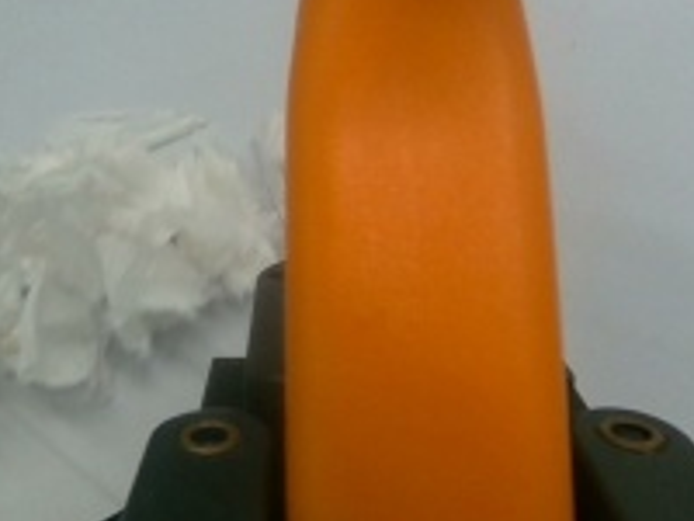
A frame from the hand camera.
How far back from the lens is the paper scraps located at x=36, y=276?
194 mm
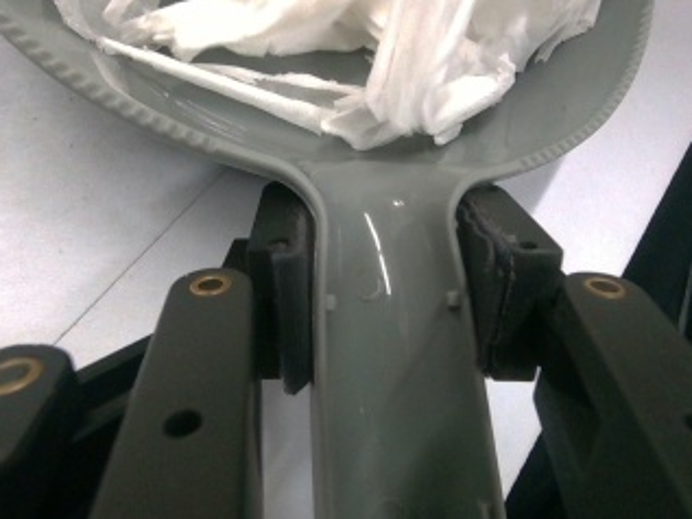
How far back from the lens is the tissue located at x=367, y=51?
122 mm
